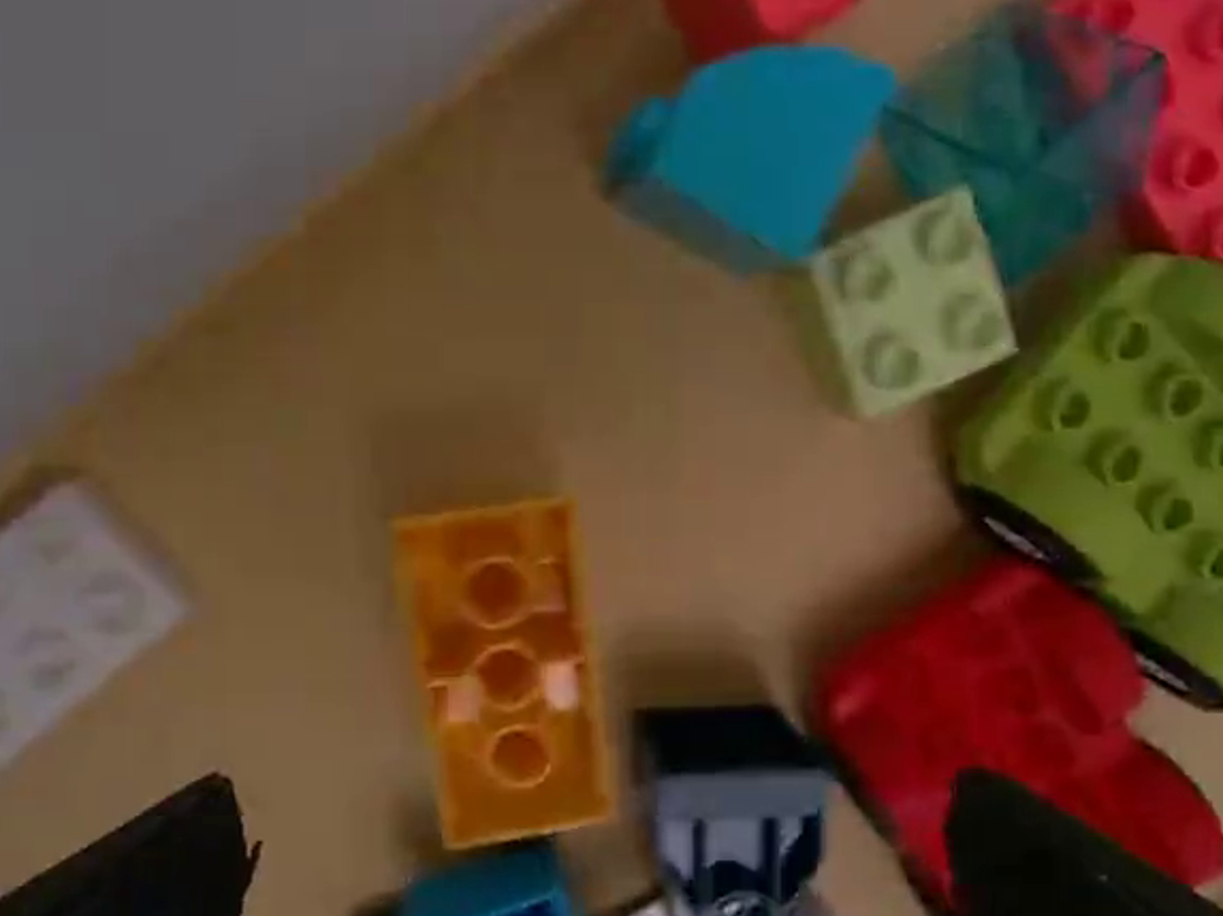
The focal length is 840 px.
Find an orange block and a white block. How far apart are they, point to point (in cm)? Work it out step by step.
Orange block: pixel (509, 669), depth ≈ 15.3 cm
White block: pixel (24, 639), depth ≈ 15.5 cm
Offset across the image ≈ 9.1 cm
Depth offset = 15.5 − 15.3 = 0.2 cm
Straight-line distance = √(offset across the image² + depth offset²) = √(9.1² + 0.2²) = 9.1 cm
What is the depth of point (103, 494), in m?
0.154
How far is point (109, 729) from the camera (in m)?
0.165
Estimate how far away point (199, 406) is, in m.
0.153
